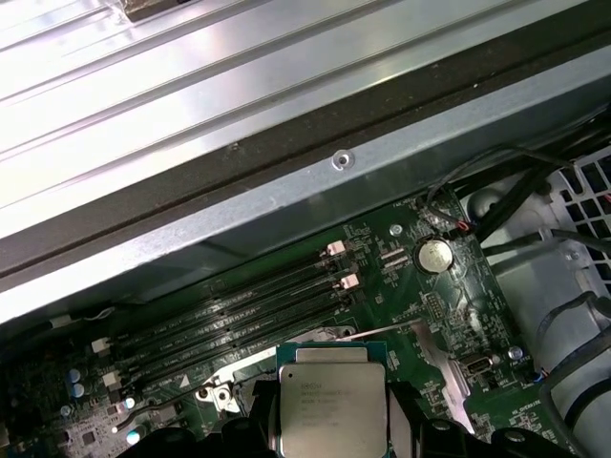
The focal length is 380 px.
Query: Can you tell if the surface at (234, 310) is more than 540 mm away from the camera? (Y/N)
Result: N
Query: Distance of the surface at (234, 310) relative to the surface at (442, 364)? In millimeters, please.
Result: 129 mm
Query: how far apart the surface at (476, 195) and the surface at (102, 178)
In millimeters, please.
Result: 262 mm
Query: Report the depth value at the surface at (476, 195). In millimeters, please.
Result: 250 mm
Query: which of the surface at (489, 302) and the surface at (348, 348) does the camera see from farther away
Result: the surface at (489, 302)
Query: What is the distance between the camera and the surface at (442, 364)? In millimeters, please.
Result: 224 mm
